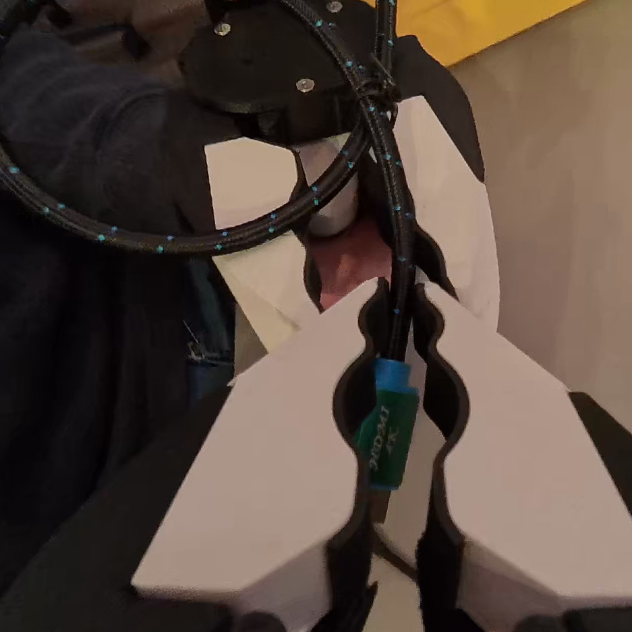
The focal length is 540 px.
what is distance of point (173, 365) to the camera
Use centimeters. 37.8 cm
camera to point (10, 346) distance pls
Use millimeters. 324 mm
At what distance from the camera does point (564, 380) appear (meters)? 0.261 m
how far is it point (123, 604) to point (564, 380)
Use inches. 9.7 in
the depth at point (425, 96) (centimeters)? 17.7 cm
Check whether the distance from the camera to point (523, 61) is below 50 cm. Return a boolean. true
